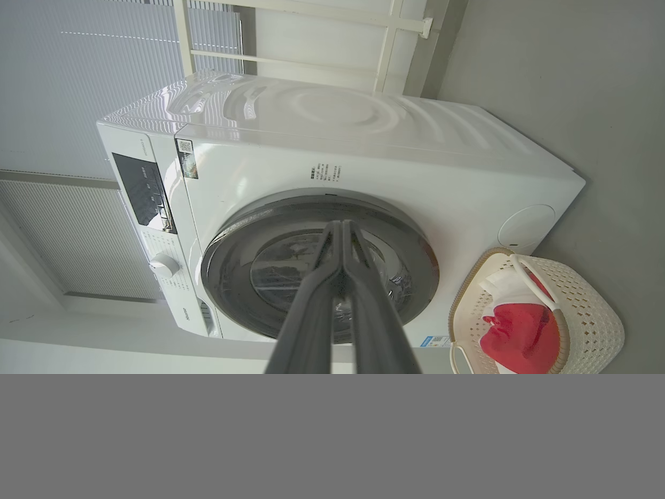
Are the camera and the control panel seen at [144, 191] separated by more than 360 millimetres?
Yes

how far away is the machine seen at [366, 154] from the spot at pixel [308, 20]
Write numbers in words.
One thousand forty-nine millimetres

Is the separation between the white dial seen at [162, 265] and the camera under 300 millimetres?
No

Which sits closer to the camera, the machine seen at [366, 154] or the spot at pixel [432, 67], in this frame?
The machine seen at [366, 154]

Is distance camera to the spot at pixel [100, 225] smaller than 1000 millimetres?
No

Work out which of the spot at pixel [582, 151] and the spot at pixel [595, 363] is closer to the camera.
The spot at pixel [595, 363]

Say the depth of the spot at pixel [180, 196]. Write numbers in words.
Four hundred fifty-one millimetres

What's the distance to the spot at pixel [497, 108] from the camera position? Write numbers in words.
Seven hundred sixty millimetres

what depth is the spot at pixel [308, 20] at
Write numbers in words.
One thousand two hundred millimetres

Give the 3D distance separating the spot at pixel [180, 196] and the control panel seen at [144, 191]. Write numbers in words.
Sixty-seven millimetres

